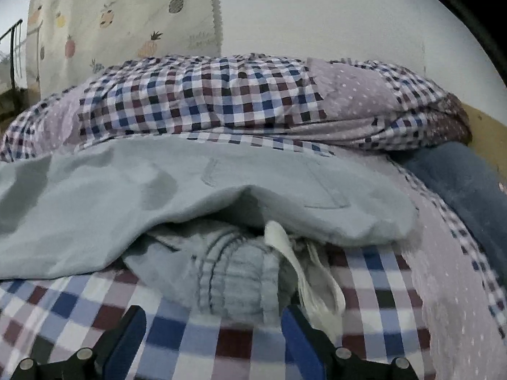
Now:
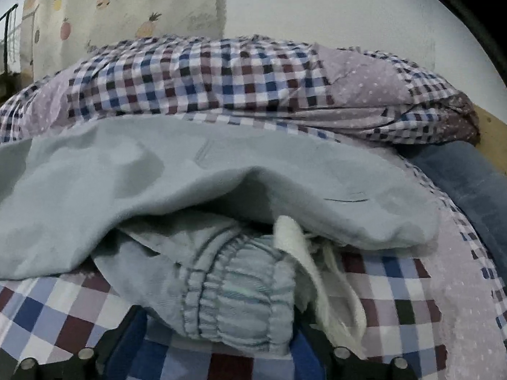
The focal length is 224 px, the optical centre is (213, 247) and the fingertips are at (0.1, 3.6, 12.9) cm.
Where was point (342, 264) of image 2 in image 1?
[327, 259]
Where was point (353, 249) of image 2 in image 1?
[335, 246]
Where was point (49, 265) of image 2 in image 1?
[82, 265]
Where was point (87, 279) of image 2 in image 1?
[117, 275]
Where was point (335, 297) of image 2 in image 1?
[319, 286]
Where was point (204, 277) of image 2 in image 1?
[213, 265]
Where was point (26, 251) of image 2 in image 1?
[58, 254]
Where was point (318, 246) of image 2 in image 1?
[303, 245]
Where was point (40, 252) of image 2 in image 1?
[73, 255]
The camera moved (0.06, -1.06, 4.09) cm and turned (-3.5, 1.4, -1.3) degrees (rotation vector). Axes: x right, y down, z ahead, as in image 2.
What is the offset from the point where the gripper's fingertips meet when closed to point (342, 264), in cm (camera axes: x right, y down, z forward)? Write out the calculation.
In image 1: (327, 259)
Lens distortion: too large to triangulate
Depth by eye ≈ 15.7 cm
Right of the camera ≈ 10.4 cm
Down from the camera ≈ 1.4 cm
From the fingertips = (right, down, depth) - fingertips = (10.4, 1.4, 15.7) - (0.1, 3.6, 12.9) = (10.3, -2.2, 2.8) cm
Between the fingers? no
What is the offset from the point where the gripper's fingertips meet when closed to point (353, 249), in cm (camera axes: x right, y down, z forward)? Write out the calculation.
In image 1: (335, 246)
Lens distortion: too large to triangulate
Depth by eye ≈ 17.0 cm
Right of the camera ≈ 12.5 cm
Down from the camera ≈ 0.2 cm
From the fingertips = (right, down, depth) - fingertips = (12.5, 0.2, 17.0) - (0.1, 3.6, 12.9) = (12.4, -3.4, 4.1) cm
Between the fingers? no
